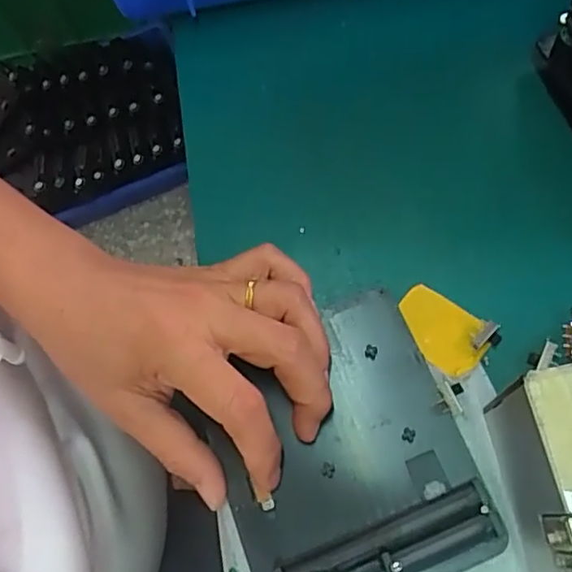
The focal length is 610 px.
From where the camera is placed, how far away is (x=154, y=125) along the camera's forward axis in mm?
1153

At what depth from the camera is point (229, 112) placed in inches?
20.50

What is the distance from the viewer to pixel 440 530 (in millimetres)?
263

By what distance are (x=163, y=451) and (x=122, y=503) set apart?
0.340ft

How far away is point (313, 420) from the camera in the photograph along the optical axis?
0.276 m

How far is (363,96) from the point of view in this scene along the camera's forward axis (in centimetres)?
50.8

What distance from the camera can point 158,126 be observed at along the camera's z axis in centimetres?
115.4

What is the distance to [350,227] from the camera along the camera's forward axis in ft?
2.019

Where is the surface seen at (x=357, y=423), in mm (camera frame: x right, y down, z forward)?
(35, 66, 294)

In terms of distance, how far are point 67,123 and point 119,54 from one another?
202 mm

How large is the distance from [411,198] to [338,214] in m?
0.091

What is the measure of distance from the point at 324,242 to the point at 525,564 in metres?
0.414

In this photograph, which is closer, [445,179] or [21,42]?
[445,179]

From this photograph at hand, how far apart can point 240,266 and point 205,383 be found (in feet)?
0.225

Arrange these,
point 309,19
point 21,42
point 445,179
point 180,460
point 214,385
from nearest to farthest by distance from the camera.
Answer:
point 214,385 → point 180,460 → point 309,19 → point 445,179 → point 21,42

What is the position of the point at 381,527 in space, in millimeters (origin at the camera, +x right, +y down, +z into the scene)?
(42, 106, 269)

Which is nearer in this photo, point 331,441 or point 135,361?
point 135,361

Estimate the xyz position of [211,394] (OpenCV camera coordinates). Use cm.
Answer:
(-3.1, 4.5, 25.7)

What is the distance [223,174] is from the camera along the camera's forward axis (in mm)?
592

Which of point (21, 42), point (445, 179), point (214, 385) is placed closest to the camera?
point (214, 385)

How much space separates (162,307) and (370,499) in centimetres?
13.1

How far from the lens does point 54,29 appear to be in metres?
1.274

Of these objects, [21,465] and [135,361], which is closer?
[135,361]
